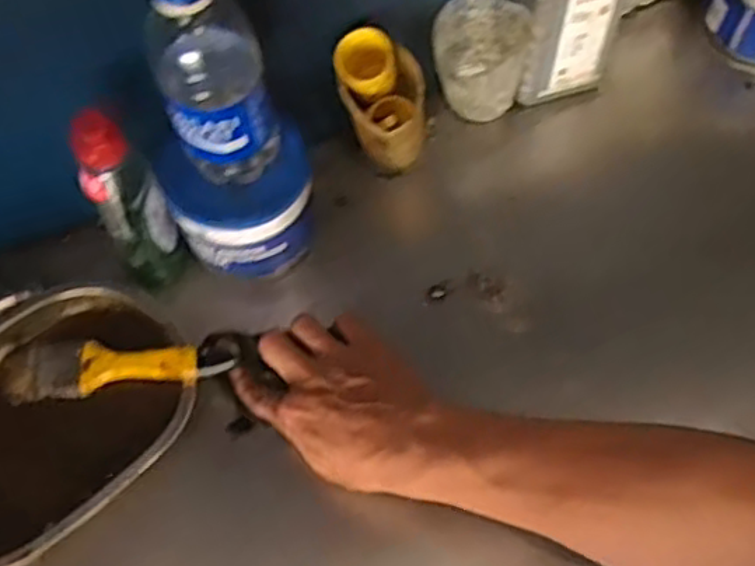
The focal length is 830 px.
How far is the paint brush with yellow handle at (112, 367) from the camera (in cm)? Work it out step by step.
Opposite edges: (1, 376), (248, 354)
Physical size: about 17.5 cm
Size in the image = sqrt((248 - 1)^2 + (376 - 354)^2) = 248 px
Depth = focal length * physical size / size in the image = 830 * 17.5 / 248 = 58.6 cm
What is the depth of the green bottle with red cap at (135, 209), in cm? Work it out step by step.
Opposite edges: (77, 113), (175, 279)
Physical size: about 13.5 cm
Size in the image = sqrt((175 - 77)^2 + (279 - 113)^2) = 193 px
Depth = focal length * physical size / size in the image = 830 * 13.5 / 193 = 58.1 cm
